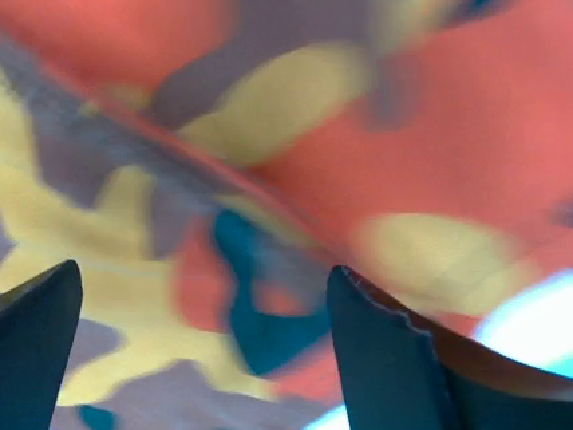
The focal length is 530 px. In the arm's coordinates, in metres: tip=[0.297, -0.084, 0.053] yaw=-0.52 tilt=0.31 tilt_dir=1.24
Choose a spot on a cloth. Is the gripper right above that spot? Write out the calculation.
Cloth: at (210, 94)
Where the gripper would land: (212, 203)
Error right in the image ~ 0.000 m
Error up in the image ~ 0.039 m
Image right, in the arm's axes = (cos(yaw), sin(yaw)) = (cos(-0.52), sin(-0.52)) = (0.868, -0.497)
Image up, in the arm's axes = (-sin(yaw), cos(yaw)) = (0.497, 0.868)
Move = error right * image right + error up * image up = 0.000 * (0.868, -0.497) + 0.039 * (0.497, 0.868) = (0.019, 0.034) m
New position = tip + move = (0.297, -0.084) + (0.019, 0.034) = (0.316, -0.050) m
Distance to move = sqrt(0.019**2 + 0.034**2) = 0.039 m
Lined up (within 0.02 m)? 0.039 >= 0.02, so no
